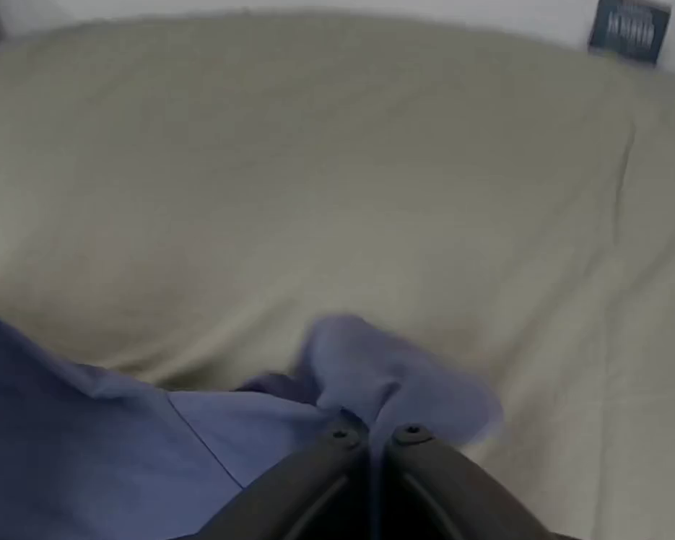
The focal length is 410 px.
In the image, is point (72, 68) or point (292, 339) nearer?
point (292, 339)

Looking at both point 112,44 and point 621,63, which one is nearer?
point 621,63

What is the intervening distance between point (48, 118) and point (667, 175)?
2.702 ft

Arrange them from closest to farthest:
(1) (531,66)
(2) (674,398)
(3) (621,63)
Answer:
(2) (674,398)
(1) (531,66)
(3) (621,63)

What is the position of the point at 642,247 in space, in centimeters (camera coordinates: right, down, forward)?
(26.3, -1.5, 29.0)

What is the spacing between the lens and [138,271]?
308 mm

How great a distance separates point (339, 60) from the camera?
540 millimetres

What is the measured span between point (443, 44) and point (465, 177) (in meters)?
0.37

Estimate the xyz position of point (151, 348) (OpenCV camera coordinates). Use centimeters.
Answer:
(-13.0, 5.6, 26.7)

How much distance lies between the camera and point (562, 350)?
0.25 m

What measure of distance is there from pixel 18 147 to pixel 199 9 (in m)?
0.62

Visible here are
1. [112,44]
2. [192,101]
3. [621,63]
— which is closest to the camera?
[192,101]

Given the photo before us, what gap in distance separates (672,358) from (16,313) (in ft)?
1.71

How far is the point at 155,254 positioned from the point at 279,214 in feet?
0.36

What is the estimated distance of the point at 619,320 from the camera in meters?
0.25

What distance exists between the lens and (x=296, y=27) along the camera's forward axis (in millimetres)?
657

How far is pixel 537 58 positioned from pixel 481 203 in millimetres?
415

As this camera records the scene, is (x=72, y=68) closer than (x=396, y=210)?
No

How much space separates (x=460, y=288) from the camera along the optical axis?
0.28 m

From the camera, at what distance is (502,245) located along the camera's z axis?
0.30 m

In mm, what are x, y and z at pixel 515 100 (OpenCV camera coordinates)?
(221, -210, 449)

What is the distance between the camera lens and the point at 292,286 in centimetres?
29.4

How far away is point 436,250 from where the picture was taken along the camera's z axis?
1.004ft
